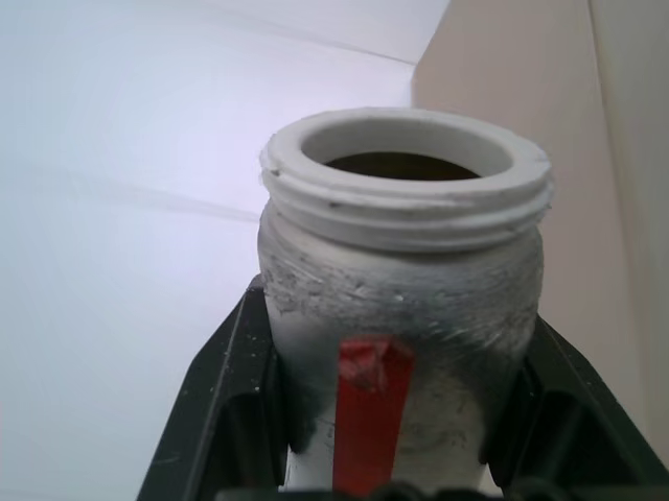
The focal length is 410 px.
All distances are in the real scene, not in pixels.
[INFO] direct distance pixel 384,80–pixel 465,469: 32.6in
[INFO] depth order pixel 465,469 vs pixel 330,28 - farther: pixel 330,28
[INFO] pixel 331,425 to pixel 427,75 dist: 30.7in
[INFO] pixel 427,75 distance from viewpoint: 29.2in
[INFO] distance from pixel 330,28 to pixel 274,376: 35.2in
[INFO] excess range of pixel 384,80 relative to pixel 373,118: 29.1in
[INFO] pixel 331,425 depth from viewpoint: 2.5in
